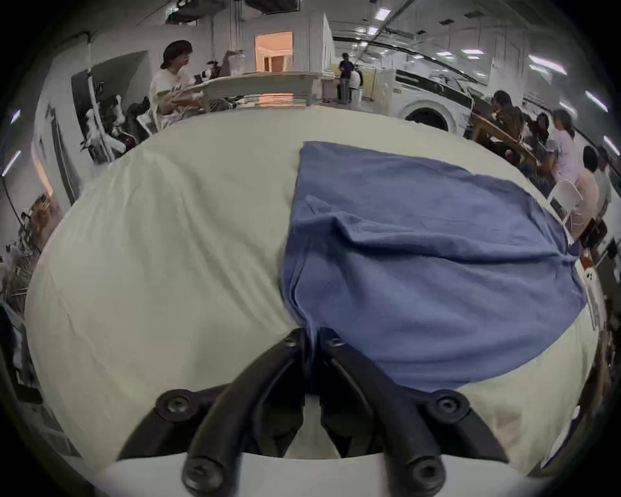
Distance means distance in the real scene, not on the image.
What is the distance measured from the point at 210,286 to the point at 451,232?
0.252m

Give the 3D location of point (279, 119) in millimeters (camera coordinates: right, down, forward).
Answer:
(-87, -360, 427)

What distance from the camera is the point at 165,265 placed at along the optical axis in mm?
123

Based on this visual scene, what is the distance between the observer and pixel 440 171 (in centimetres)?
22.4

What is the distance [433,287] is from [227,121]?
2.160ft

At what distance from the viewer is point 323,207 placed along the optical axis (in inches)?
6.66

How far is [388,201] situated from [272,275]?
0.166m

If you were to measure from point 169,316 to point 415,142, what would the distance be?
0.548 metres

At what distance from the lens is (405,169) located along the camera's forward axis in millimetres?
215

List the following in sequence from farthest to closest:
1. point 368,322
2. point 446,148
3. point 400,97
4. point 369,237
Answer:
point 400,97 → point 446,148 → point 369,237 → point 368,322

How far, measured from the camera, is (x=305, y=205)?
0.162 meters

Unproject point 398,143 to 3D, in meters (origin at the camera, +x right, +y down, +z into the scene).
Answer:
(0.193, -0.231, 0.331)

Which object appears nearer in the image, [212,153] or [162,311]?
[162,311]

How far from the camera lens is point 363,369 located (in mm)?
81

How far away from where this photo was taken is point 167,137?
0.417 metres

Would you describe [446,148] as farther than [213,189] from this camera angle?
Yes

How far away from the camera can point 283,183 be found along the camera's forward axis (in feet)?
0.631

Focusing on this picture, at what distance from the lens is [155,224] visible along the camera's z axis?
15.2 centimetres

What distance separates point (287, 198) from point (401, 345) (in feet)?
0.539

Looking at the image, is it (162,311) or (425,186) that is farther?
(425,186)

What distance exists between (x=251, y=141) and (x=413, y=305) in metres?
0.349

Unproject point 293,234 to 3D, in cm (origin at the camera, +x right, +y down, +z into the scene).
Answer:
(-1.4, -1.3, 15.2)

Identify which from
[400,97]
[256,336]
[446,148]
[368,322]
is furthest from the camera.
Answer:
[400,97]
